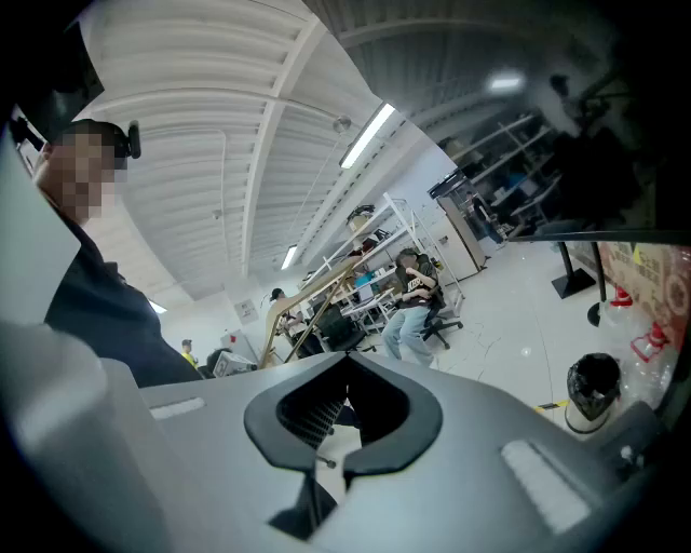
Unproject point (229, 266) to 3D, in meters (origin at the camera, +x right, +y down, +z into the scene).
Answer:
(-2.795, -0.135, 3.286)

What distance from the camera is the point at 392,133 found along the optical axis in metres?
2.108

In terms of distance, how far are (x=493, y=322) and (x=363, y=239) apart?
2.566 metres

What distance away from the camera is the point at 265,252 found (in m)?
3.653

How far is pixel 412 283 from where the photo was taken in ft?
6.013

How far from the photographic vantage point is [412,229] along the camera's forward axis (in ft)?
6.879

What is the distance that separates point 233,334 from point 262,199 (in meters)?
2.906

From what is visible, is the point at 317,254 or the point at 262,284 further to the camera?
the point at 317,254

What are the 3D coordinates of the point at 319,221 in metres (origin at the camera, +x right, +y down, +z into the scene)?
(-0.681, -1.129, 3.535)

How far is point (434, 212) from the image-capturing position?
121.41 inches

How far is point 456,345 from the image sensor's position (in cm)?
142.3

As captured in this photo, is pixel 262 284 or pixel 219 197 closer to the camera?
pixel 219 197

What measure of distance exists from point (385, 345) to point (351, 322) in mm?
1166

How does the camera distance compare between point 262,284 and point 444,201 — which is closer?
point 444,201

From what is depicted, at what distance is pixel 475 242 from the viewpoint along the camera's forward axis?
3172mm

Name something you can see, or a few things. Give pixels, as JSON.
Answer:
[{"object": "hanger", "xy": [313, 288]}]

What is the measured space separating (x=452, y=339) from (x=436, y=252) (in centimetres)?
123.4

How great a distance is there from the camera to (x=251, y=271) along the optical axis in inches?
156.60
